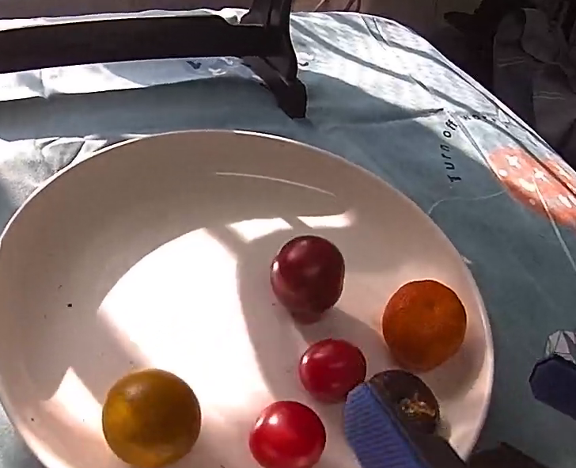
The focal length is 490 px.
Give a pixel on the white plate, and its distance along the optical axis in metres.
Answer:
[37, 316], 0.207 metres

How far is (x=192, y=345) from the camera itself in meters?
0.230

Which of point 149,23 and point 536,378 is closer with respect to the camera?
point 536,378

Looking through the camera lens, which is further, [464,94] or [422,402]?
[464,94]

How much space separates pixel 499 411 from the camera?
0.810 feet

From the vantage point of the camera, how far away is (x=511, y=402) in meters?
0.252

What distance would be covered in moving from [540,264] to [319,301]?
0.680 feet

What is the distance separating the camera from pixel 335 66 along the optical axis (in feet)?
1.711

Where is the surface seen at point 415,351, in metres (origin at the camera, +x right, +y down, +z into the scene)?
(0.066, 0.057, 0.235)

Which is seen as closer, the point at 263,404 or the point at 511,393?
the point at 263,404

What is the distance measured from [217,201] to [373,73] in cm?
30.8

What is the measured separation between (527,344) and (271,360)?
0.172 meters

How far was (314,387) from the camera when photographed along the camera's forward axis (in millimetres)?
211

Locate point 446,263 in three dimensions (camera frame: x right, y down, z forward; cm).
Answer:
(9.8, 1.7, 28.6)

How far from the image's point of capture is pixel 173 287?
252 millimetres

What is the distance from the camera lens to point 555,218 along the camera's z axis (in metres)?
0.393

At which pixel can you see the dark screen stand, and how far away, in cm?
[92,39], 37.4 cm

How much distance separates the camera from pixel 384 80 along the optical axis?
1.685 feet

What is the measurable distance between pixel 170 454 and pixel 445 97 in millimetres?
471
